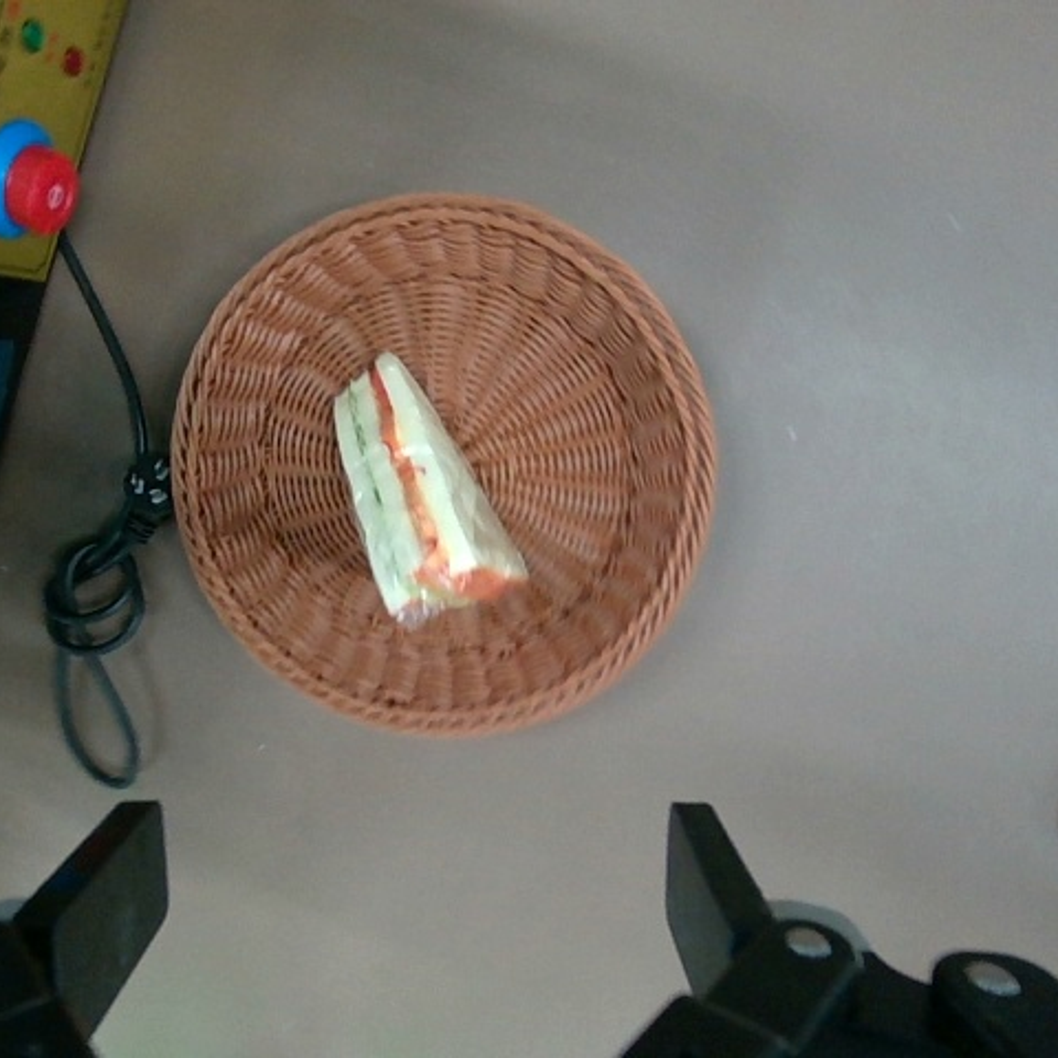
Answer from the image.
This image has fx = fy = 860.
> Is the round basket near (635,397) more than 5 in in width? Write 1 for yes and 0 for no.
1
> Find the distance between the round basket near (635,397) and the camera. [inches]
18.7 in
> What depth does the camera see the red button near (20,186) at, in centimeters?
41.7 cm
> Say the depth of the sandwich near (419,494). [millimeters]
414 mm
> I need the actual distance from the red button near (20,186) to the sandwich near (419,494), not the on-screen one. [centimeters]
24.8 cm
